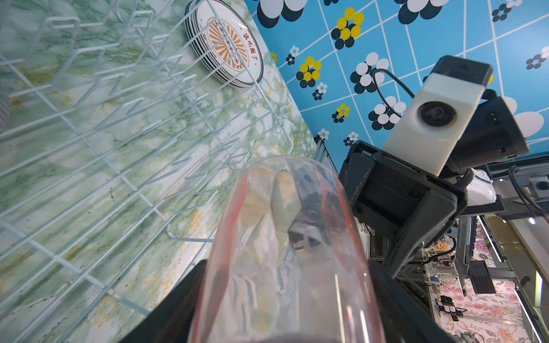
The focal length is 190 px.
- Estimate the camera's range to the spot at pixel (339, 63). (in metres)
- The spot at pixel (339, 63) sits about 0.622 metres away.
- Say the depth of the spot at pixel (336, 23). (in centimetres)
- Roughly 57.1 centimetres.
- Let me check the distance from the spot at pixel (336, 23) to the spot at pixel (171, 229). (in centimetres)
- I'd say 63.6 centimetres.
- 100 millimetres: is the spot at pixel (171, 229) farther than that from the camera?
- Yep.
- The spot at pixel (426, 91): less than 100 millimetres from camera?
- Nope.
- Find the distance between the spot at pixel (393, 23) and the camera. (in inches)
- About 20.8 inches.
